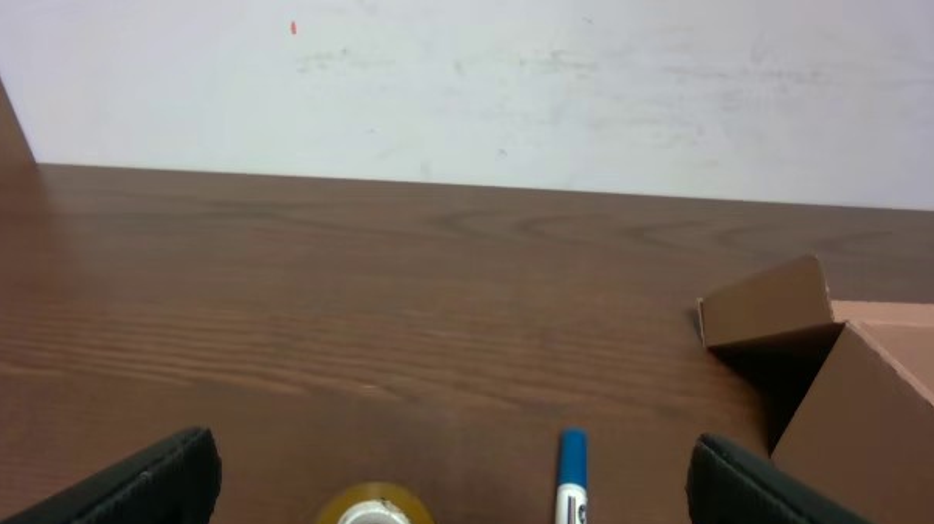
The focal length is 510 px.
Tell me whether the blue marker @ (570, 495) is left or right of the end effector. right
